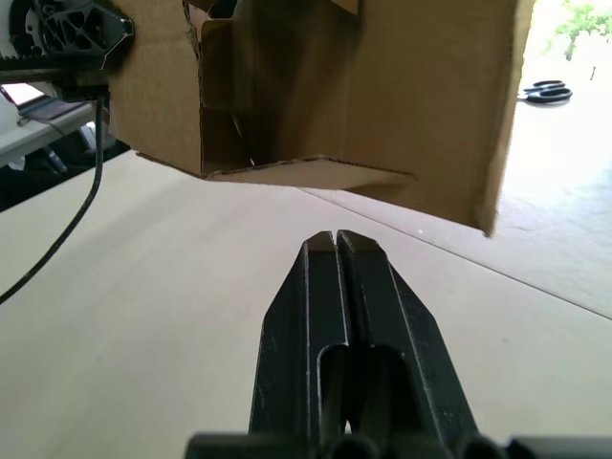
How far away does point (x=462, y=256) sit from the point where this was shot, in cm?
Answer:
Somewhere near 29 centimeters.
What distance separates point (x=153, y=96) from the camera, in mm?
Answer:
It's 129 millimeters away.
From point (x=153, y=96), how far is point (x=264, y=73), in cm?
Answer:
5 centimeters
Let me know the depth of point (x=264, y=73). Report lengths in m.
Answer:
Approximately 0.16 meters.
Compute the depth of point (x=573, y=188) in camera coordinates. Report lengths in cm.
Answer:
Estimated at 31 centimeters.
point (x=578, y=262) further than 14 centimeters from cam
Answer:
yes
